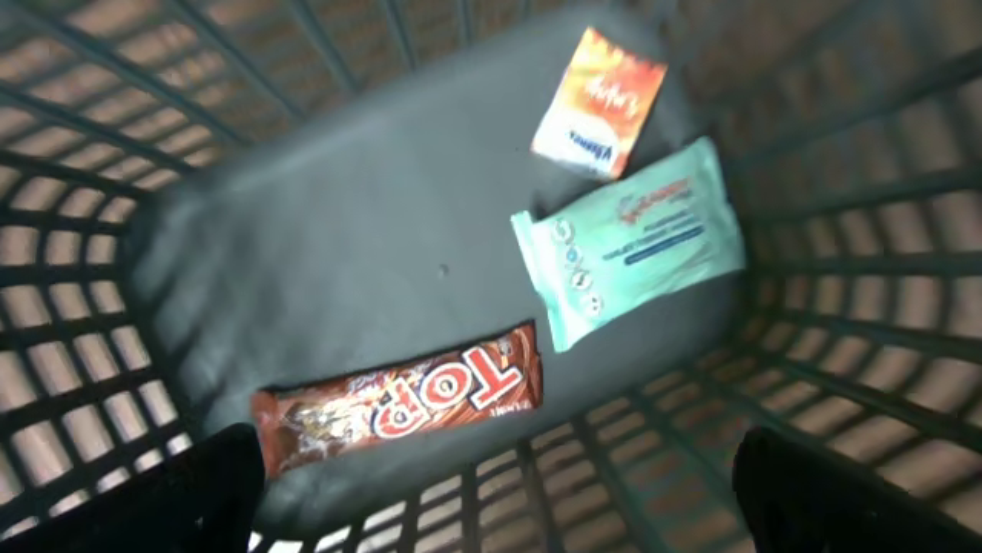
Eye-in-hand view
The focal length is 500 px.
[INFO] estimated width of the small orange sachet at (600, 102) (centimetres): 5.4
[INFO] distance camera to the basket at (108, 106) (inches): 8.3
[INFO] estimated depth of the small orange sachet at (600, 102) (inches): 11.1
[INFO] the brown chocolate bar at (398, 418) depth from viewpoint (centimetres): 28.8
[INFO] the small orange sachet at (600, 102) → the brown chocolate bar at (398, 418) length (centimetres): 21.4
